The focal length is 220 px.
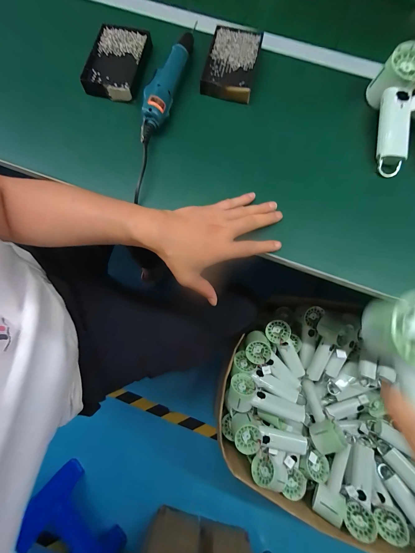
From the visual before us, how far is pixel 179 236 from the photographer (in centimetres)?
30.0

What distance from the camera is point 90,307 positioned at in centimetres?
103.5

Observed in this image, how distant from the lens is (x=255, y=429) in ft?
1.735

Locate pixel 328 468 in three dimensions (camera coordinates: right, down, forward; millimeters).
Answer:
(312, 494, 577)

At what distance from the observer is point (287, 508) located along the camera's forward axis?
52.8 cm

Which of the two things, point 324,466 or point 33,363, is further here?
point 324,466

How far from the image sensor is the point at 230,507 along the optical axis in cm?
90.0

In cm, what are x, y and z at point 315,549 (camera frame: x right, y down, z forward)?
(38.6, 97.7, 80.3)

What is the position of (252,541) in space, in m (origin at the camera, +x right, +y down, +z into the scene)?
(0.181, 1.061, 0.897)

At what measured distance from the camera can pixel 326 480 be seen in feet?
1.858

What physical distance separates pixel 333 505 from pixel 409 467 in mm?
212

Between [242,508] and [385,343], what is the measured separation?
42.66 inches

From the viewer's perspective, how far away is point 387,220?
0.433m

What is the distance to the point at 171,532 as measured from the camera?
804 millimetres

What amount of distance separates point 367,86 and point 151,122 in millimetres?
405

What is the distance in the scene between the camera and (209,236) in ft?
1.005

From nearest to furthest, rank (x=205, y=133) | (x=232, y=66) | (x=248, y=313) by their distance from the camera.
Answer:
(x=232, y=66) → (x=205, y=133) → (x=248, y=313)

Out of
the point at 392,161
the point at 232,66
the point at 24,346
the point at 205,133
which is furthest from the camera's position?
the point at 205,133

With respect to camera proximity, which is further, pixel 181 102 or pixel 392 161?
pixel 181 102

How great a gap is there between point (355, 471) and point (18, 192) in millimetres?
904

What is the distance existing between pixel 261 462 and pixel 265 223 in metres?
0.594

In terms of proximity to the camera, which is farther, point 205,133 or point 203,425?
point 203,425

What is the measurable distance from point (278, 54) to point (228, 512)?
146.7 cm
